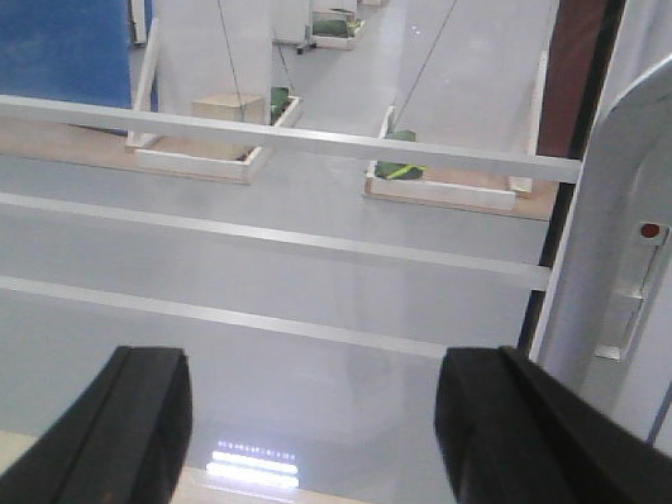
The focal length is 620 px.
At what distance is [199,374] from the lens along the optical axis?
1.554 feet

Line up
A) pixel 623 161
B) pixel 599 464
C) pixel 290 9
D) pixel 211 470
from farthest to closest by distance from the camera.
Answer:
pixel 211 470, pixel 290 9, pixel 623 161, pixel 599 464

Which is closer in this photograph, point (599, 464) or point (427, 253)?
point (599, 464)

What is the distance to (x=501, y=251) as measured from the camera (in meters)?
0.368

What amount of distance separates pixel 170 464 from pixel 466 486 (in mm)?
46

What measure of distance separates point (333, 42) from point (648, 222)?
0.620ft

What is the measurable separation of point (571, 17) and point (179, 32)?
0.687 feet

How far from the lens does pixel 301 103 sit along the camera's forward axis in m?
0.344

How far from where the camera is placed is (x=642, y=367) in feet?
1.226

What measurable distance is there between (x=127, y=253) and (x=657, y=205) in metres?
0.311

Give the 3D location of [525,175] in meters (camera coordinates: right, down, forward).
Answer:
(0.100, -0.041, 0.335)

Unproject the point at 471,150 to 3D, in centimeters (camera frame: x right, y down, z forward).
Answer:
(7.2, -5.5, 33.7)

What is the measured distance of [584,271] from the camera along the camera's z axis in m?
0.296

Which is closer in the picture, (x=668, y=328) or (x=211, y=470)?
(x=668, y=328)

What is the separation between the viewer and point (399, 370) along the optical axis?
423 mm

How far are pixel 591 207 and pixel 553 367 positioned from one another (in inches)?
3.56

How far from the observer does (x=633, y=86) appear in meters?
0.257

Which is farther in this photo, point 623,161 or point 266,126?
point 266,126

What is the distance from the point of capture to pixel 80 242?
0.408 meters

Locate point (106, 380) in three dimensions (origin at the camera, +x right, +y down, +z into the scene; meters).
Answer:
(-0.037, 0.021, 0.101)

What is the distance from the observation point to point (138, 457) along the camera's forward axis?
0.084m

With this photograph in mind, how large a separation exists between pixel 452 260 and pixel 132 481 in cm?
30.9

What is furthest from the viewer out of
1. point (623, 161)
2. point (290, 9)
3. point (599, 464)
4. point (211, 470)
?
point (211, 470)
